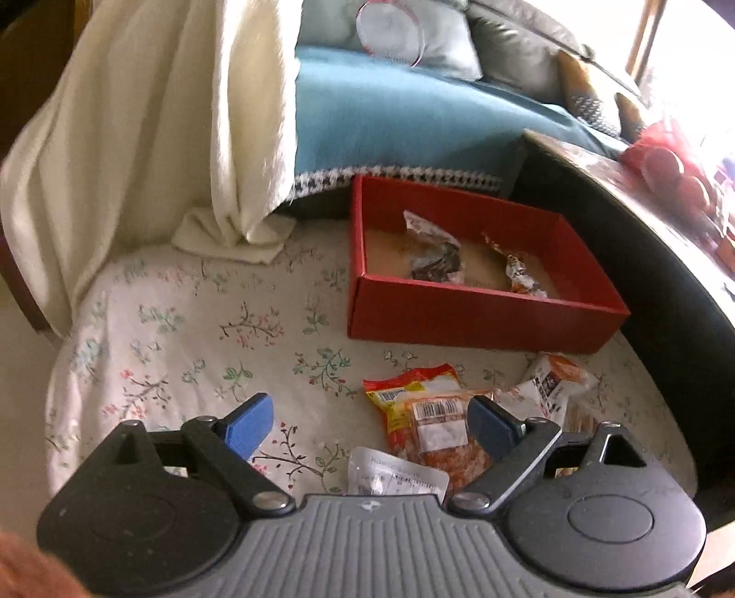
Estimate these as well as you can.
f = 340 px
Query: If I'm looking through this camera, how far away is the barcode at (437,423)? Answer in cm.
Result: around 22.2 cm
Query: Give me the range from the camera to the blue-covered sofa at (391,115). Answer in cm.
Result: around 34.6 cm
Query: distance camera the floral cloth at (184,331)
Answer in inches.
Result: around 10.3 in
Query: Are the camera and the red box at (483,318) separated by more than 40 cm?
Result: no
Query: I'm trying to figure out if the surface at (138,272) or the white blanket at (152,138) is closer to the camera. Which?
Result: the white blanket at (152,138)
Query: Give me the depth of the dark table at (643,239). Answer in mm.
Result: around 303 mm
